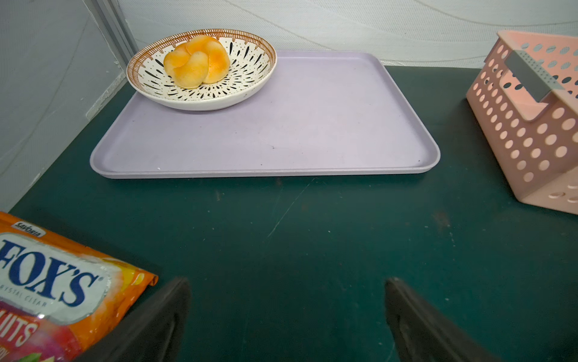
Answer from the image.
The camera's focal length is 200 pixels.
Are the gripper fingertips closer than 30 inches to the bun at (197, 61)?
Yes.
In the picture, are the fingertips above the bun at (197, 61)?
No.
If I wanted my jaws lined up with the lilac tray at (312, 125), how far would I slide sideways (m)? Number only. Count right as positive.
+0.034
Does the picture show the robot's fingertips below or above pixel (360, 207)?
Below.
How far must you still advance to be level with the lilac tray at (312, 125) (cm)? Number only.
19.7
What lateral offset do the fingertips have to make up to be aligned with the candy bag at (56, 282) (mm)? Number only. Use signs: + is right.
-151
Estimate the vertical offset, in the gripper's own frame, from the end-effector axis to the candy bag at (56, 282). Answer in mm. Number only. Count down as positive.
+31
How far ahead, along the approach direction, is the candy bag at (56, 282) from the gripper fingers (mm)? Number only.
27
